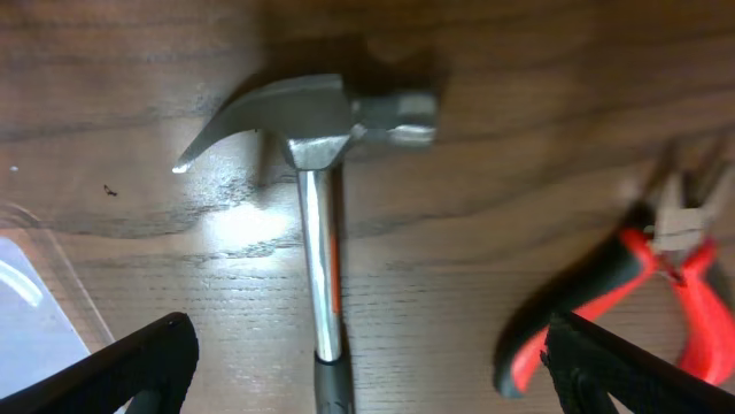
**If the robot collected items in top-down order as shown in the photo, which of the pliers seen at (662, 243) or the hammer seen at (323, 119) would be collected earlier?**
the hammer

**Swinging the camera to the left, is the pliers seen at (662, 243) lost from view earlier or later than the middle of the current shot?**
earlier

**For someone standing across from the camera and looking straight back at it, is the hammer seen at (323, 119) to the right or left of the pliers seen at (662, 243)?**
right

